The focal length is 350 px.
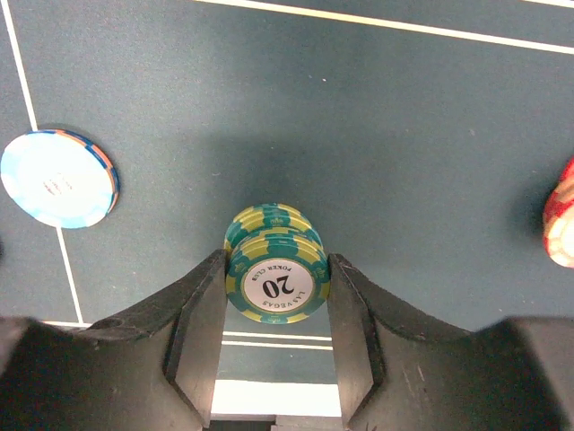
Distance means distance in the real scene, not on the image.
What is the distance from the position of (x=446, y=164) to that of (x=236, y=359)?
0.148 metres

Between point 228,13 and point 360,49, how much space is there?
0.045 metres

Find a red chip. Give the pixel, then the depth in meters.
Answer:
[560,224], 0.142 meters

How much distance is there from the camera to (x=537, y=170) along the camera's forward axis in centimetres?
14.4

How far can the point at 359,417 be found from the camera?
8.6cm

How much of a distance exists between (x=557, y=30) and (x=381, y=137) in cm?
6.6

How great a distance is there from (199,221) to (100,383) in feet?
0.339

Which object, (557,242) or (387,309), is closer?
(387,309)

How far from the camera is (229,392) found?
214 millimetres

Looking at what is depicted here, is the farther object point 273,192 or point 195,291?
point 273,192

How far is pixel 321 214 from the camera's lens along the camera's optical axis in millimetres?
151

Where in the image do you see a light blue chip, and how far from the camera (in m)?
(57,180), 0.131 m

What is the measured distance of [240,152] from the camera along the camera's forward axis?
135mm

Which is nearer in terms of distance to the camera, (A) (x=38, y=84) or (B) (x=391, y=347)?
(B) (x=391, y=347)

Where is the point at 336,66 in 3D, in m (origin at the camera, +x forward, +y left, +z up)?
(0.121, -0.018, 0.051)

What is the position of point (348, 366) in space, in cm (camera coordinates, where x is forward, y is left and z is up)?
(9.7, -1.8, -4.2)

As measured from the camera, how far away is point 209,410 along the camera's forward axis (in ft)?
0.353

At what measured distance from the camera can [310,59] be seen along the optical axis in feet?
0.392

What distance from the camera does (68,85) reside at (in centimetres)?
12.1
